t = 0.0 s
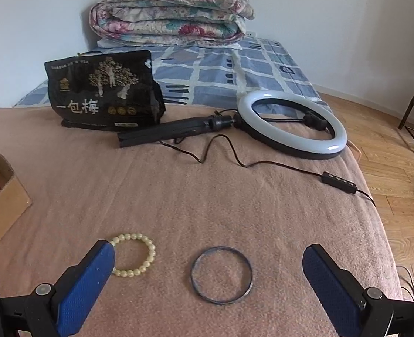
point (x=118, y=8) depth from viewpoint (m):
0.782
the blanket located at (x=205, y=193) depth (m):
0.319
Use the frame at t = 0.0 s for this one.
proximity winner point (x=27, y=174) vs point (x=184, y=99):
point (x=27, y=174)
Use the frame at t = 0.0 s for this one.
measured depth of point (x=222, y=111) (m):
0.467
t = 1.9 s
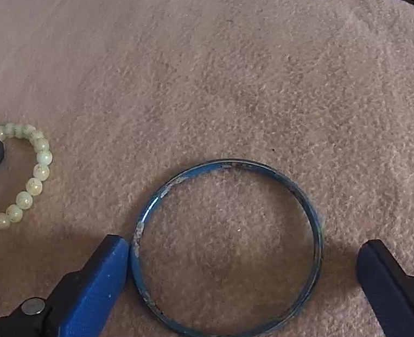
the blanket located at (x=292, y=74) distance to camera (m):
0.158
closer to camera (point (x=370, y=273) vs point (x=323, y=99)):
point (x=370, y=273)
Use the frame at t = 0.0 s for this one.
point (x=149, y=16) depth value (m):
0.833
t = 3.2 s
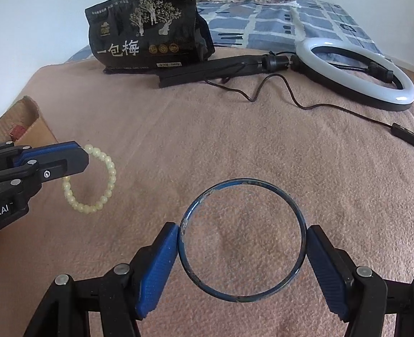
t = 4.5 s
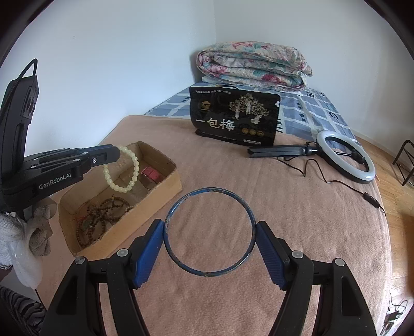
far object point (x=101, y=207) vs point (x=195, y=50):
point (x=195, y=50)
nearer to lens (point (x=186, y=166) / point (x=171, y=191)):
point (x=171, y=191)
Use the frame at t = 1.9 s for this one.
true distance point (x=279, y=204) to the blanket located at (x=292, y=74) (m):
0.071
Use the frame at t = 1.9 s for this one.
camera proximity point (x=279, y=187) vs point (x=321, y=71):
point (x=279, y=187)
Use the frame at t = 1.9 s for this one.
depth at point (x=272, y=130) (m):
0.141
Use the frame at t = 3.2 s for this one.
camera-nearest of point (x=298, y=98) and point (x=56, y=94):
point (x=298, y=98)
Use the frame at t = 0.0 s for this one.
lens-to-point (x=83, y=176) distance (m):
0.324
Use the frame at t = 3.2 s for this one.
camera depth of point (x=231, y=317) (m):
0.136
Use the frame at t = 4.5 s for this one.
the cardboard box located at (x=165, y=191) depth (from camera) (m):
0.284
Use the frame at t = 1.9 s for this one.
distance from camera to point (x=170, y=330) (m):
0.105
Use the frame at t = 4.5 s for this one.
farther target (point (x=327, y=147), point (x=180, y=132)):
point (x=180, y=132)
